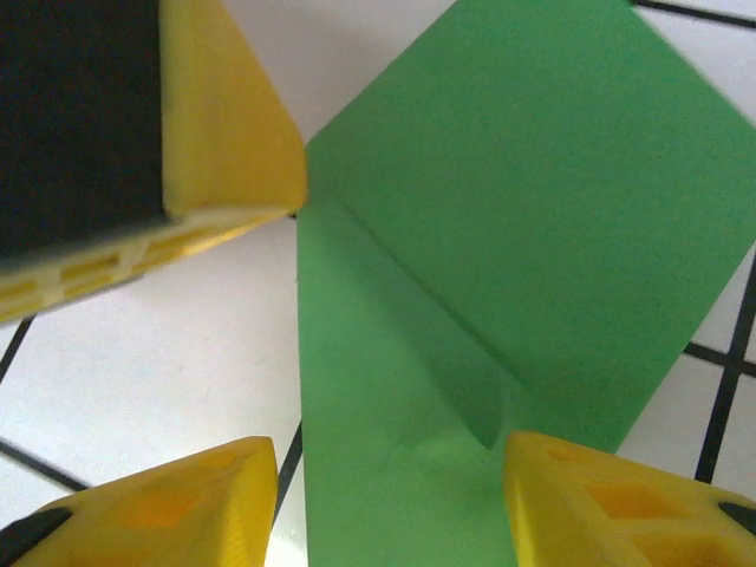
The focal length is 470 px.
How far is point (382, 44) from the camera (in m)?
0.155
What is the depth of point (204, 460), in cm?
8.0
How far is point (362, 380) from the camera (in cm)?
13.2
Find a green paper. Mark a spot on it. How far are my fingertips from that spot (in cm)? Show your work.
Where the fingertips would meet: pixel (387, 460), depth ≈ 9.3 cm
Green paper: pixel (526, 223), depth ≈ 13.5 cm
Forward = object depth - fingertip depth = 13.5 - 9.3 = 4.2 cm
Right of the fingertips ≈ 4.1 cm
Down from the fingertips ≈ -5.3 cm
Distance = √(forward² + right² + down²) = √(4.2² + 4.1² + (-5.3)²) = 7.9 cm
